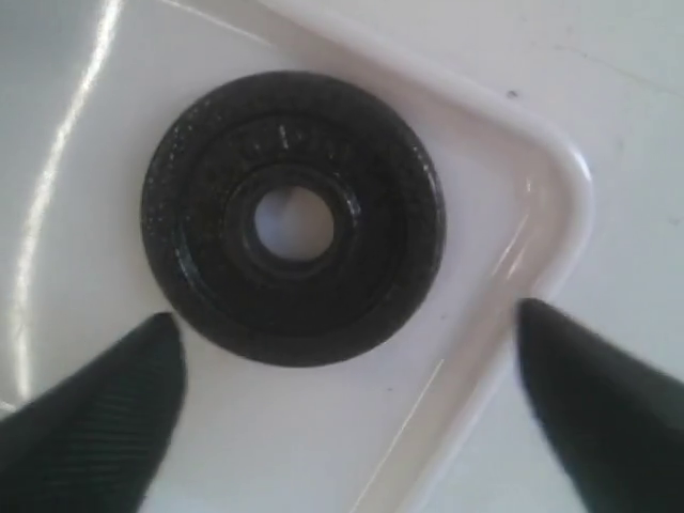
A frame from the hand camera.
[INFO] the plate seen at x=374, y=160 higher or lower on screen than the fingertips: Higher
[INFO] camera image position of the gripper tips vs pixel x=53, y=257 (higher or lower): Lower
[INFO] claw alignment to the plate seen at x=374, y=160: Right by 1.1 cm and up by 3.8 cm
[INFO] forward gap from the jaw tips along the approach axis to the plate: 5.0 cm
